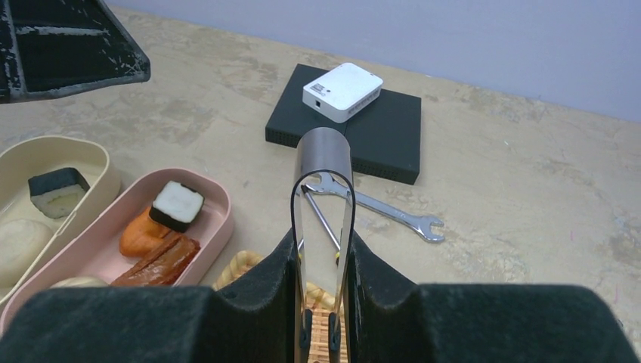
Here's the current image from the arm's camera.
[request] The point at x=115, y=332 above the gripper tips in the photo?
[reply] no
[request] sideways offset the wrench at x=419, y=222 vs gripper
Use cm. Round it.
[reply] 11 cm right
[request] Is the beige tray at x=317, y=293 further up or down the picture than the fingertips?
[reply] down
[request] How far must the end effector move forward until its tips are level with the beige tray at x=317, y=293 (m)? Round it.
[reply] 0.04 m
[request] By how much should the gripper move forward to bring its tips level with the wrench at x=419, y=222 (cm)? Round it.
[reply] 14 cm
